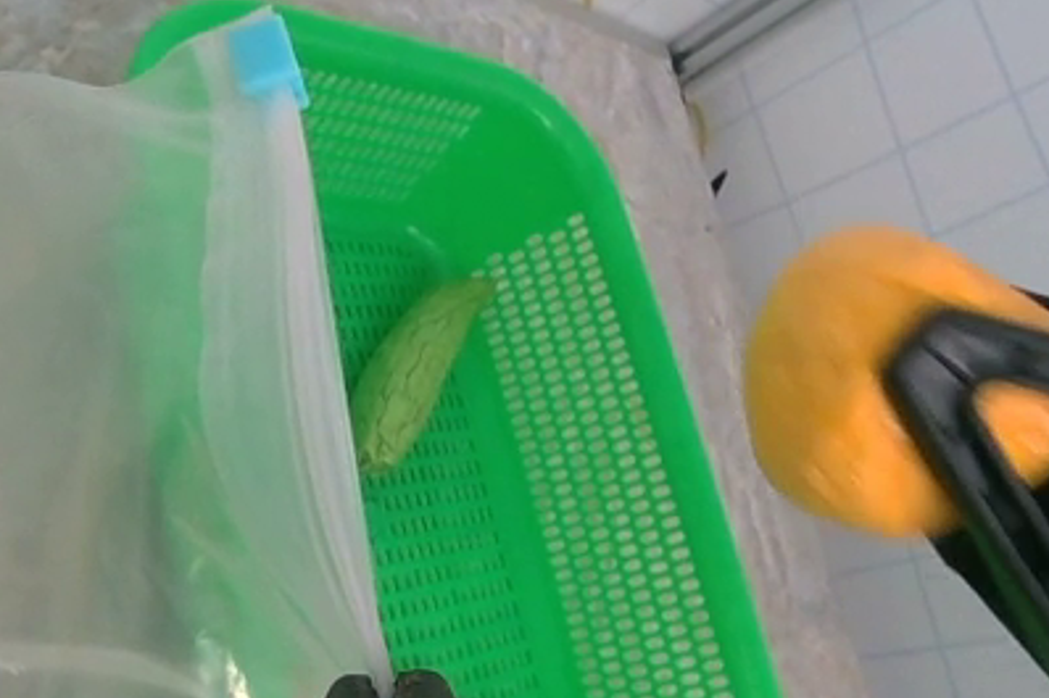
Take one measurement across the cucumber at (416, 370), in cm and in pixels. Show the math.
True span: about 3.6 cm
Edges: (377, 350), (444, 385)
Span in the image = sqrt((444 - 377)^2 + (385 - 350)^2) = 76 px
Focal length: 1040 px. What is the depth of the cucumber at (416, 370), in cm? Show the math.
Distance = focal length * true span / span in the image = 1040 * 3.6 / 76 = 49.3 cm
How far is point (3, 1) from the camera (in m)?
0.436
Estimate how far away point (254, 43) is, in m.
0.155
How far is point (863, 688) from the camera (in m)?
0.690
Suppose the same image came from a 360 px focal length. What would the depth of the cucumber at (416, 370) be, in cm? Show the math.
Distance = focal length * true span / span in the image = 360 * 3.6 / 76 = 17.1 cm
